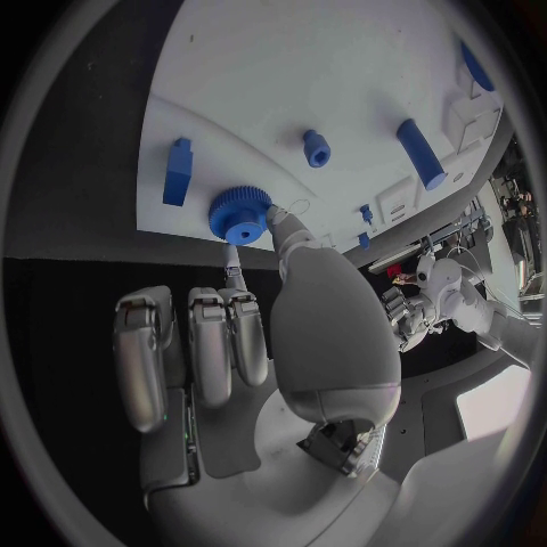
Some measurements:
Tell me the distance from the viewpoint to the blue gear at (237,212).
Looks like 11.9 centimetres.
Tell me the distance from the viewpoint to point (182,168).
Looks like 6.0 centimetres.
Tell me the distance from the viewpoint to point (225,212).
Looks like 11.5 centimetres.
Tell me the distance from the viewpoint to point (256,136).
Looks like 6.6 centimetres.
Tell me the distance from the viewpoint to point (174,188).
Looks like 6.5 centimetres.
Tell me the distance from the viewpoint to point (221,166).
Looks like 9.1 centimetres.
